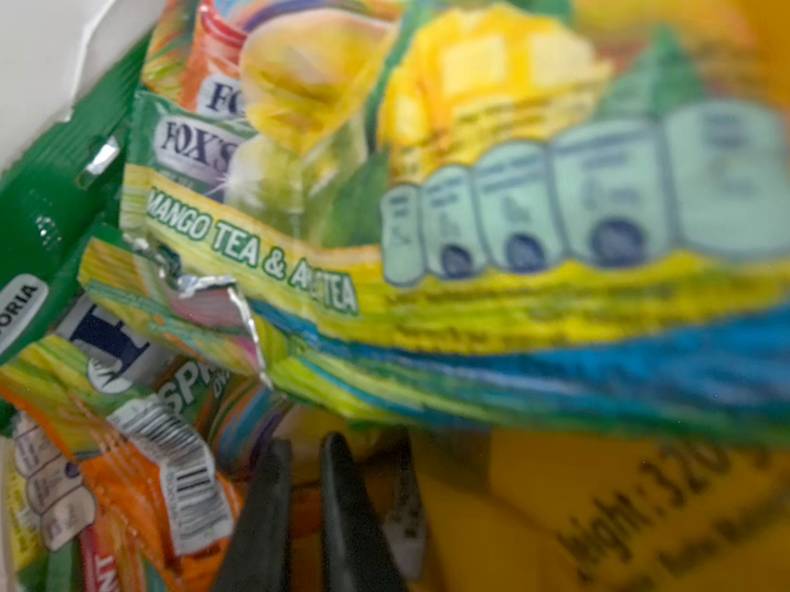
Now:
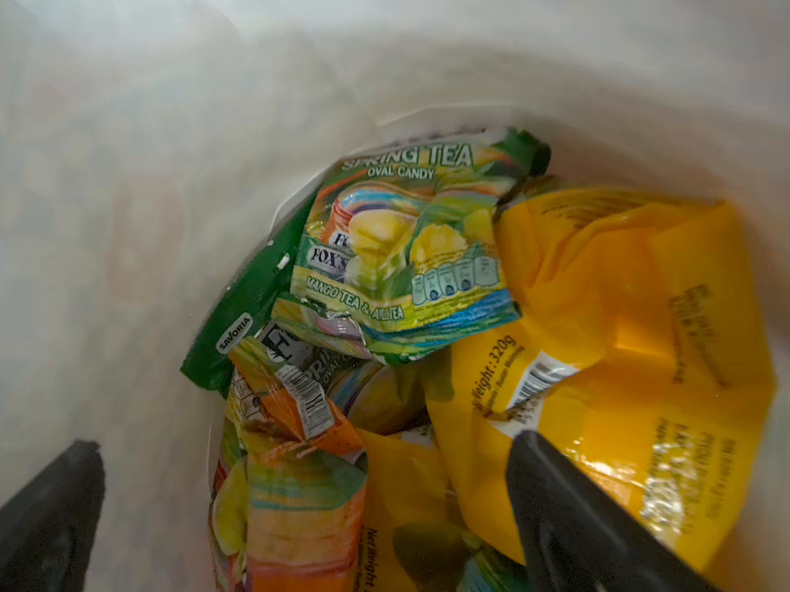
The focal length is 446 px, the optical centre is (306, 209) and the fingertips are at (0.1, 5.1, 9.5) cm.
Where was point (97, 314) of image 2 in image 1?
out of view
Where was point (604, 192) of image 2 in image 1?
out of view
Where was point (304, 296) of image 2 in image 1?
[143, 234]
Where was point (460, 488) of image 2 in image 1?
out of view
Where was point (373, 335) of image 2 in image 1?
[290, 329]
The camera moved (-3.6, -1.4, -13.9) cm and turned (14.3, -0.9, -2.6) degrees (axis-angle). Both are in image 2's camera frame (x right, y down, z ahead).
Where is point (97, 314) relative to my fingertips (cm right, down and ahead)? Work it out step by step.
Same point in image 1: out of view, so can't triangulate
Depth ~ 15.7 cm
Right of the camera ~ -7.4 cm
Down from the camera ~ 3.5 cm
From the fingertips = (right, down, depth) - fingertips = (-7.4, 3.5, 15.7) - (0.1, 5.1, 9.5) = (-7.5, -1.6, 6.2) cm
Between the fingers? no
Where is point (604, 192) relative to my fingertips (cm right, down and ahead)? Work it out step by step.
Same point in image 1: out of view, so can't triangulate
Depth ~ 17.0 cm
Right of the camera = (x - centre x) * depth / focal length = (604 - 306) * 17.0 / 446 = 11.4 cm
Down from the camera = (y - centre y) * depth / focal length = (192 - 209) * 17.0 / 446 = -0.6 cm
From the fingertips = (right, down, depth) - fingertips = (11.4, -0.6, 17.0) - (0.1, 5.1, 9.5) = (11.3, -5.7, 7.5) cm
Between the fingers? no
